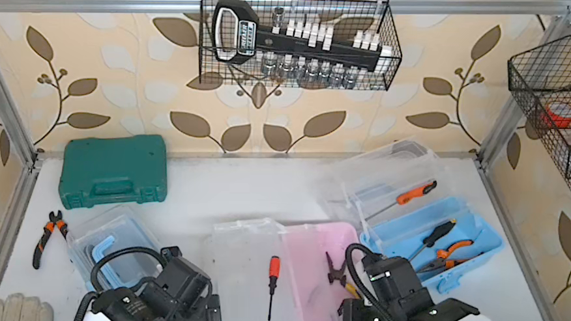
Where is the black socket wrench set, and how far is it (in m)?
(296, 52), 0.867 m
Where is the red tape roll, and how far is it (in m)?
(558, 114), 0.820 m
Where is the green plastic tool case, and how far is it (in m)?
(98, 170), 1.158 m
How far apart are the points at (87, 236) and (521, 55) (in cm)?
87.4
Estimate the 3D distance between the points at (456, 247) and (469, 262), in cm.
10.2
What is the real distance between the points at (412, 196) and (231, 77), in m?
0.483
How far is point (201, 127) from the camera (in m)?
1.200
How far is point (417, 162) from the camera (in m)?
1.085
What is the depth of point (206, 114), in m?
1.172
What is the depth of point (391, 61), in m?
0.849
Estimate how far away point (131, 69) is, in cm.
106.5
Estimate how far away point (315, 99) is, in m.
1.128
